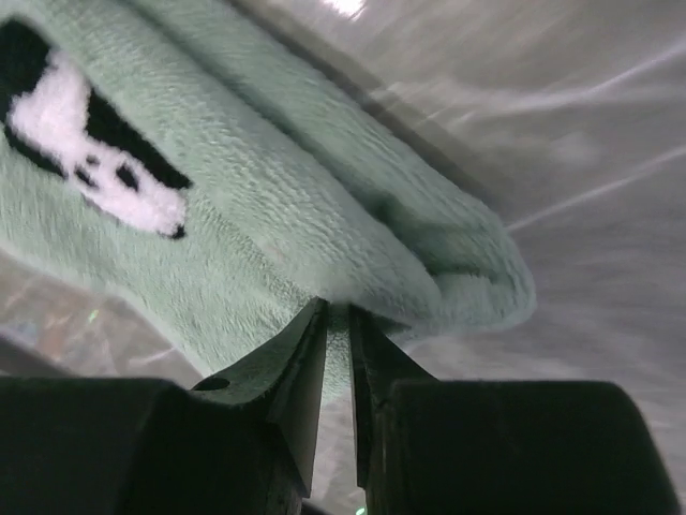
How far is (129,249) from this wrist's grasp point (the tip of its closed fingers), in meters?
0.094

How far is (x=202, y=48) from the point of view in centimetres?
10.4

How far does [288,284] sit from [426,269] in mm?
48

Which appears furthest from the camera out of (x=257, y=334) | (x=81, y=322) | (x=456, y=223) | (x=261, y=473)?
(x=81, y=322)

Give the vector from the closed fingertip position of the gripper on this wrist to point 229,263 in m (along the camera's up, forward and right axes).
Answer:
(0.016, 0.003, -0.039)

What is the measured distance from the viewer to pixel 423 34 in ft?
0.277

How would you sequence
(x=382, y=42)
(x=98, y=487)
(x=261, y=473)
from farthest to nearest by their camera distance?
(x=382, y=42), (x=261, y=473), (x=98, y=487)

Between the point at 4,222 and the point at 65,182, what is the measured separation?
0.170 feet

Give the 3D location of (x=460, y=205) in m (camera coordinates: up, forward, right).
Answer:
(0.013, 0.109, 0.028)

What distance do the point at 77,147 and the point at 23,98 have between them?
0.019 meters

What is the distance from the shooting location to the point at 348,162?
0.372 ft

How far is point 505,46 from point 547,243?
1.98 inches

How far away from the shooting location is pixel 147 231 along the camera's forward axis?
6.32 inches

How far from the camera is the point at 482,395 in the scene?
0.108 feet

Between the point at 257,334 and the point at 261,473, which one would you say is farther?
the point at 257,334

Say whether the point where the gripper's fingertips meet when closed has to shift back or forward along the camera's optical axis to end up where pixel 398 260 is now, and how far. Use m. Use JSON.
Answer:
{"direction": "back", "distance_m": 0.030}

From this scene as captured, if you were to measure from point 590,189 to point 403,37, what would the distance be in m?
0.053

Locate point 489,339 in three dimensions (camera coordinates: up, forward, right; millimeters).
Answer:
(-28, 141, 46)

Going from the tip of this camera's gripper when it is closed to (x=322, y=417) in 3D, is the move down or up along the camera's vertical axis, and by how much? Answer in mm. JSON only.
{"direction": "down", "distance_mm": 72}

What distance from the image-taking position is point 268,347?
98mm

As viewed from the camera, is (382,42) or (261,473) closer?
(261,473)

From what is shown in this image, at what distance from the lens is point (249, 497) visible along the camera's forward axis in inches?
2.38

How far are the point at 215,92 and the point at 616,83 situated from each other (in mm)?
91

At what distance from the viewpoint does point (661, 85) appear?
0.251 feet

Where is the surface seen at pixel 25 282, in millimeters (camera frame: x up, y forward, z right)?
(-17, 253, -198)

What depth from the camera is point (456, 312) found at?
0.123 meters
